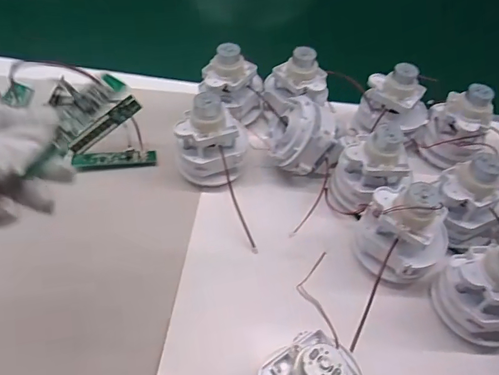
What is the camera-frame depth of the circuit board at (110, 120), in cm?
40.8
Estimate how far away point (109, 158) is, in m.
0.41
